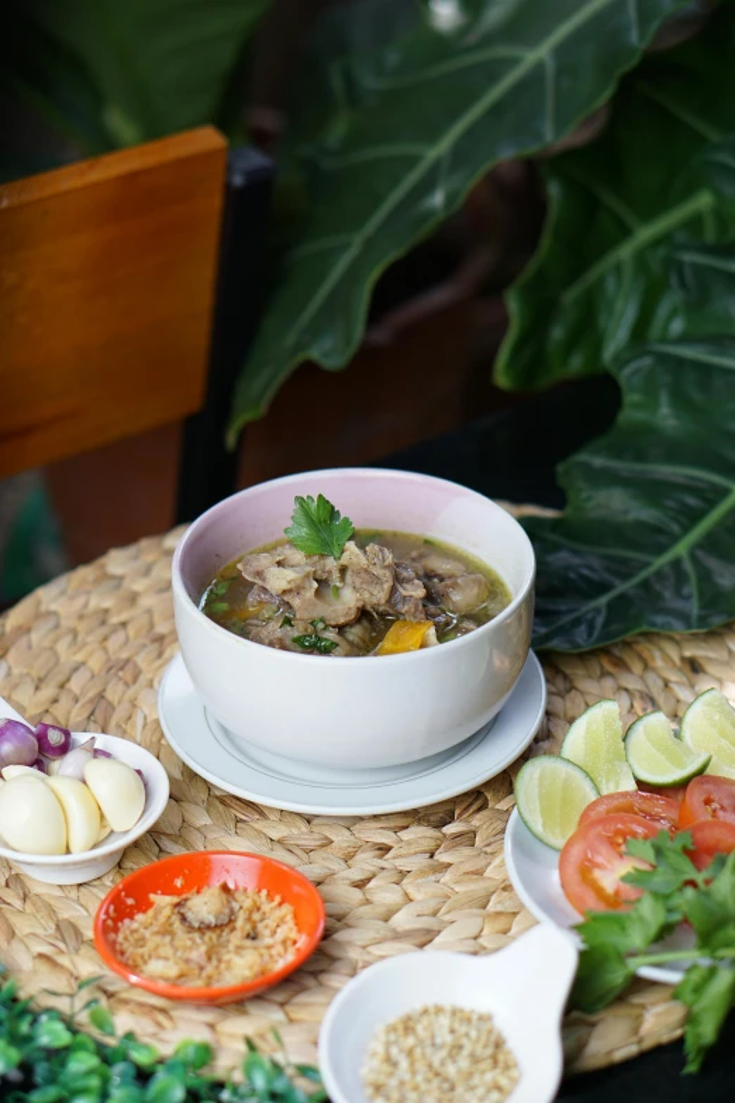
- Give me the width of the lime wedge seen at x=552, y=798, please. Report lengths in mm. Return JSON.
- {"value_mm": 37}
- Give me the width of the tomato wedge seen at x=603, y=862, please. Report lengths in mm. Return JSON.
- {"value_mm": 39}
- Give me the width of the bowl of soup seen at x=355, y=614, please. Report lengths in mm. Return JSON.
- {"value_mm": 144}
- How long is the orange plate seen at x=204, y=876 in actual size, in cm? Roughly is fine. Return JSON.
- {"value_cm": 9}
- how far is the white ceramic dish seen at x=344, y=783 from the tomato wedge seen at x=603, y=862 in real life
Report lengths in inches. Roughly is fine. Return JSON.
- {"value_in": 5}
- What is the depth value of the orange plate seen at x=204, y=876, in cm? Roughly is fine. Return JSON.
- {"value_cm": 75}
